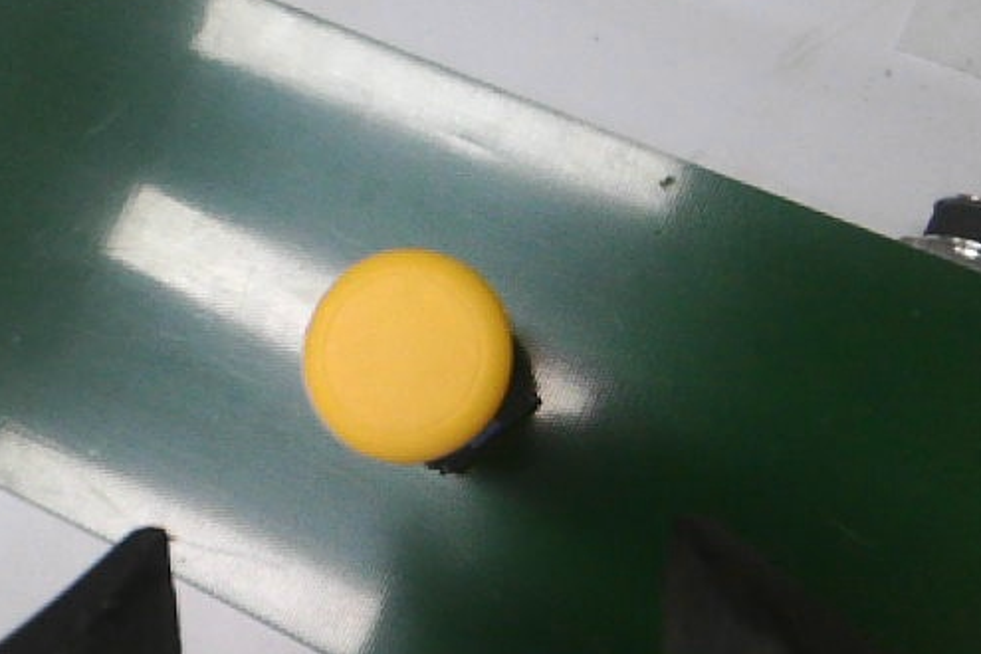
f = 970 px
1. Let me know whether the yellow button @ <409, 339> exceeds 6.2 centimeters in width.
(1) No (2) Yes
(1) No
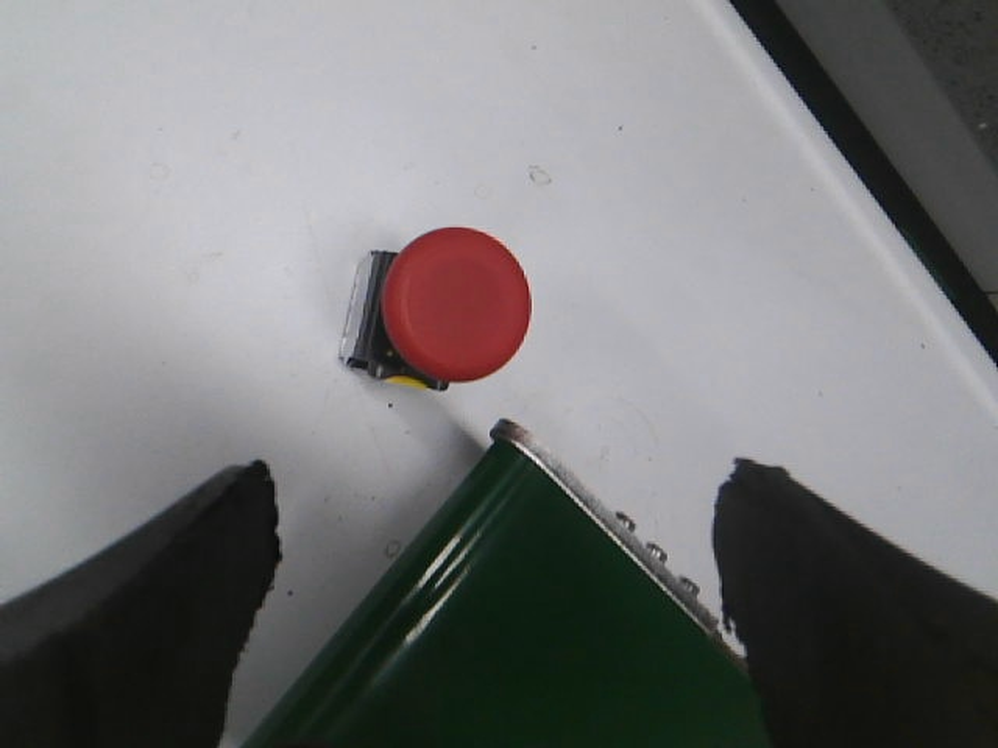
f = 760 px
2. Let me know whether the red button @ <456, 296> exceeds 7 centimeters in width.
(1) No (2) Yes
(1) No
